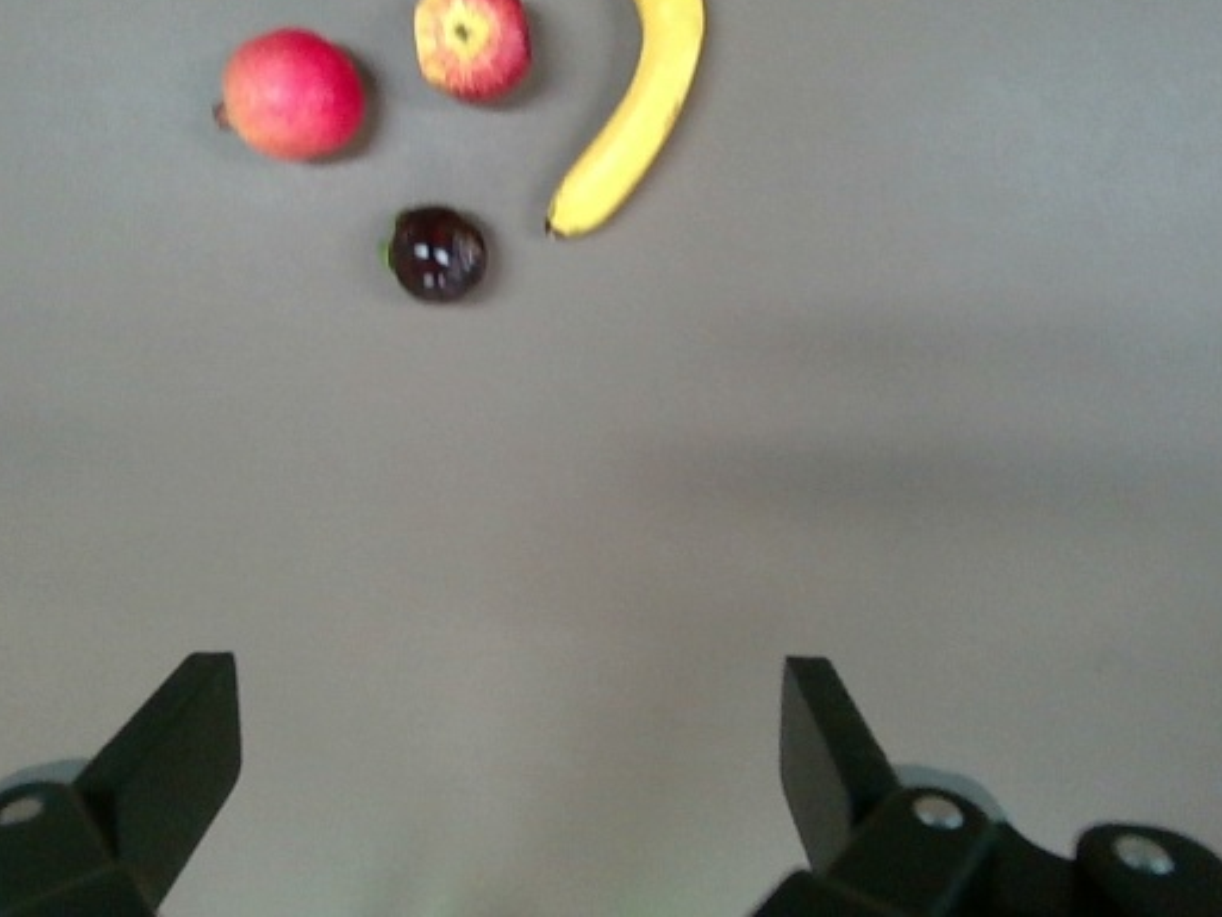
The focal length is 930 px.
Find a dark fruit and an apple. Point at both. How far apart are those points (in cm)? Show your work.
Dark fruit: pixel (434, 251), depth ≈ 54.1 cm
Apple: pixel (468, 22), depth ≈ 51.0 cm
Offset in the image plane ≈ 12.5 cm
Depth offset = 54.1 - 51.0 = 3.1 cm
Total distance = √(offset in the image plane² + depth offset²) = √(12.5² + 3.1²) = 12.9 cm
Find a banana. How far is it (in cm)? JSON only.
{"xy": [615, 160], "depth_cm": 54.3}
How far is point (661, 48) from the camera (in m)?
0.53
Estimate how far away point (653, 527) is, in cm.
62.0
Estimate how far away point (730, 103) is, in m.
0.57
